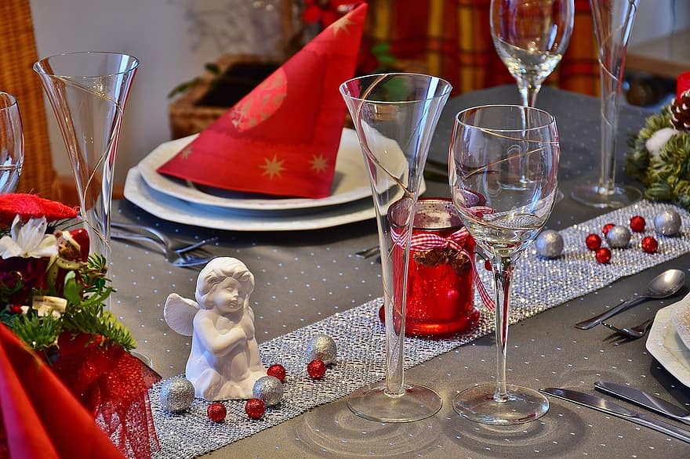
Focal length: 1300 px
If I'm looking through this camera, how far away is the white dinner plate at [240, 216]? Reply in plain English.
About 1177 mm.

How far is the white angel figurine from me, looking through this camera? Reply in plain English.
Close to 874 mm.

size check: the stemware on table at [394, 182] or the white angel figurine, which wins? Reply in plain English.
The stemware on table, I'd say.

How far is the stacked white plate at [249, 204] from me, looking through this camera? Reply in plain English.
Roughly 1160 mm.

